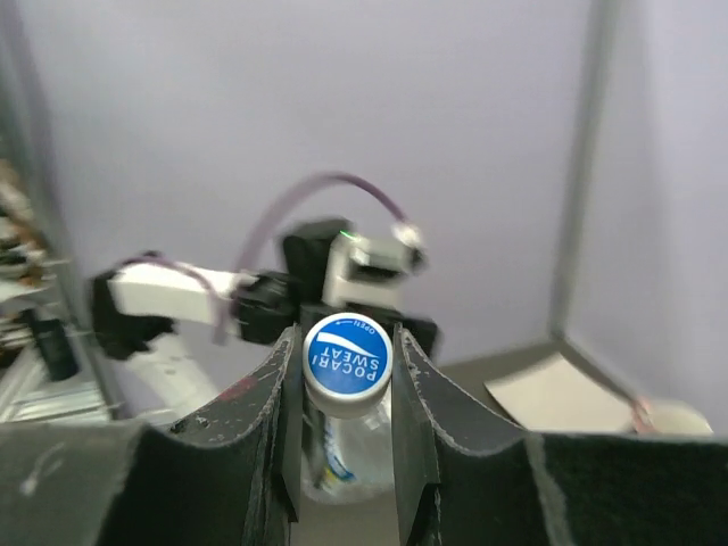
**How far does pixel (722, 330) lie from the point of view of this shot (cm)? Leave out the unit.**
72.5

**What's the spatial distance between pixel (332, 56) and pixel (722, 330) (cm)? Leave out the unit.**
78.9

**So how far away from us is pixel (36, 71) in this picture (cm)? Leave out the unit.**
64.0

